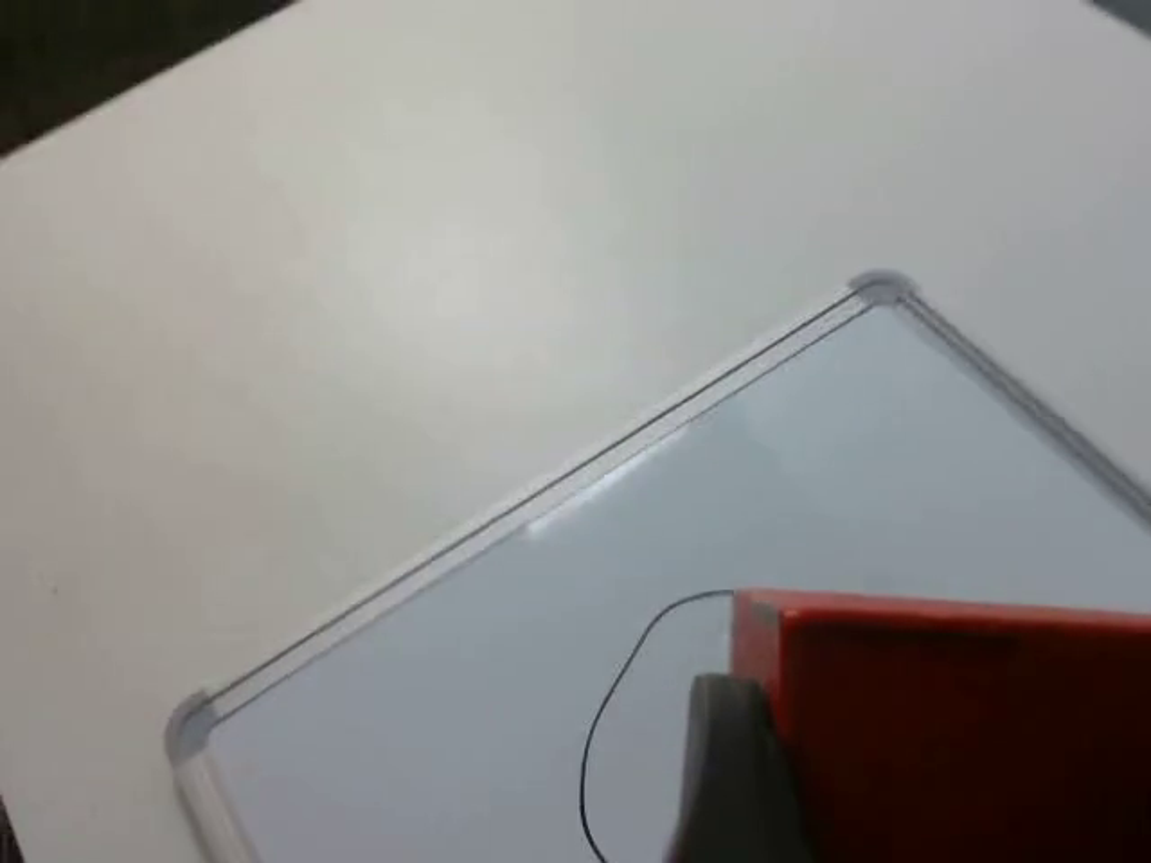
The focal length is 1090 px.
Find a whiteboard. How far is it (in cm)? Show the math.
Location: (860, 453)
Endpoints: (188, 806), (1059, 420)
Size in pixels = sqrt((1059 - 188)**2 + (806 - 420)**2) = 953 px
True size ~ 39.9 cm
Distance from the camera = focal length * true size / size in pixels = 1090 * 39.9 / 953 = 45.6 cm
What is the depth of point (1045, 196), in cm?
55.1
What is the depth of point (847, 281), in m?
0.54
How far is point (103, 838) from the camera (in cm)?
45.1
